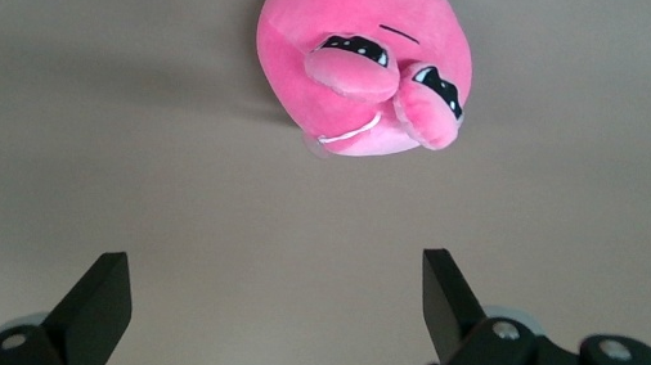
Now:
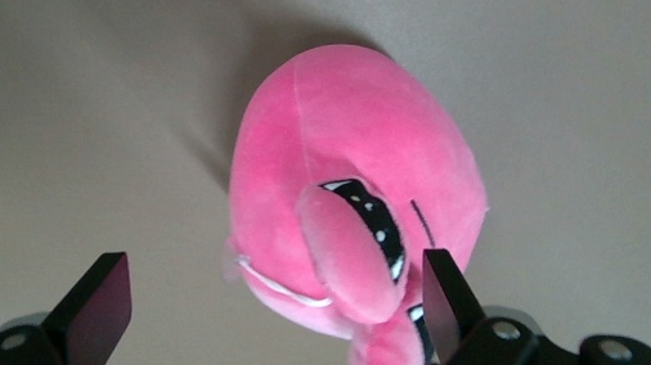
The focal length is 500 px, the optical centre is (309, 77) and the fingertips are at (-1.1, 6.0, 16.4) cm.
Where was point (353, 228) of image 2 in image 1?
[338, 55]
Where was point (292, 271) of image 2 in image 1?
[347, 117]
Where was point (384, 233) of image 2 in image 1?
[363, 48]
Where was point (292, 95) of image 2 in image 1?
[271, 26]
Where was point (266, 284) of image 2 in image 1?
[342, 139]
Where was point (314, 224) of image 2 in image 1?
[316, 70]
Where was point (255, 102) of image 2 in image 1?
[259, 49]
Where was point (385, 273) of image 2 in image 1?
[373, 64]
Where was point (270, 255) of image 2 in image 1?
[330, 120]
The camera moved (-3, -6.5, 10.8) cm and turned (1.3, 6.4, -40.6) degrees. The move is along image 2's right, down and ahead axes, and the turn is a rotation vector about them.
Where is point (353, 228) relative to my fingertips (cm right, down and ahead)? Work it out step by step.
In image 1: (338, 55)
Lens distortion: small
Corrected for the turn = (338, 55) rotated by (-1.3, -6.4, 40.6) degrees = (290, 71)
Shift in y = 71 − 228 = -157 px
Pixels from centre = 71 − 77 = -6 px
Depth = (focal length × move down − pixels from centre × move ahead) / shift = (500 × (-6.5) − (-6) × 10.8) / (-157) = (-3250 − (-64.8)) / (-157) = -3185.2 / (-157) = 20.3 cm
Right of the camera = (x − centre x) × depth / focal length = (353 − 309) × 20.3 / 500 = 1.8 cm
Down from the camera = (y − centre y) × depth / focal length = (228 − 77) × 20.3 / 500 = 6.1 cm
Offset = (right, down, depth) − fingertips = (1.8, 6.1, 20.3) − (-1.1, 6.0, 16.4) = (2.9, 0.1, 3.9) cm
Between the fingers? no
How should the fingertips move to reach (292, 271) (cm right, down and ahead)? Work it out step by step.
In image 1: (347, 117)
Lens distortion: small
Corrected for the turn = (347, 117) rotated by (-1.3, -6.4, 40.6) degrees = (256, 124)
Shift in y = 124 − 271 = -147 px
Pixels from centre = 124 − 77 = 47 px
Depth = (focal length × move down − pixels from centre × move ahead) / shift = (500 × (-6.5) − 47 × 10.8) / (-147) = (-3250 − 507.6) / (-147) = -3757.6 / (-147) = 25.6 cm
Right of the camera = (x − centre x) × depth / focal length = (292 − 309) × 25.6 / 500 = -0.9 cm
Down from the camera = (y − centre y) × depth / focal length = (271 − 77) × 25.6 / 500 = 9.9 cm
Offset = (right, down, depth) − fingertips = (-0.9, 9.9, 25.6) − (-1.1, 6.0, 16.4) = (0.2, 3.9, 9.2) cm
Between the fingers? no
